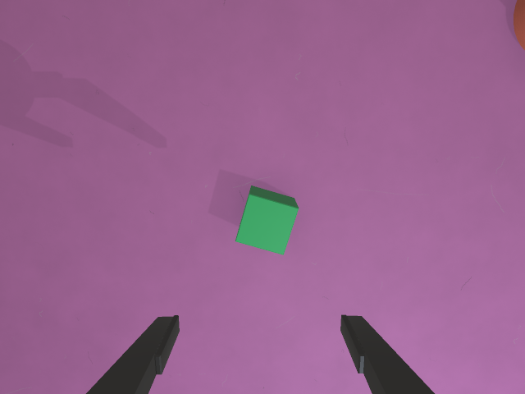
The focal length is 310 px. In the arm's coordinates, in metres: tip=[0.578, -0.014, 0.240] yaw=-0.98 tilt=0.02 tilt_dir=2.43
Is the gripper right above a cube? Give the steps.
Cube: at (267, 220)
Going straight down, the gripper lands at: (262, 227)
Error right in the picture ~ 0.004 m
Error up in the picture ~ 0.007 m
Picture right, in the arm's axes = (cos(yaw), sin(yaw)) = (cos(-0.98), sin(-0.98)) = (0.557, -0.830)
Picture up, in the arm's axes = (-sin(yaw), cos(yaw)) = (0.830, 0.557)
Move = error right * picture right + error up * picture up = 0.004 * (0.557, -0.830) + 0.007 * (0.830, 0.557) = (0.008, 0.001) m
New position = tip + move = (0.578, -0.014) + (0.008, 0.001) = (0.586, -0.013) m
Length of the move = sqrt(0.008**2 + 0.001**2) = 0.008 m
Lined up (within 0.02 m)? 0.008 < 0.02, so yes
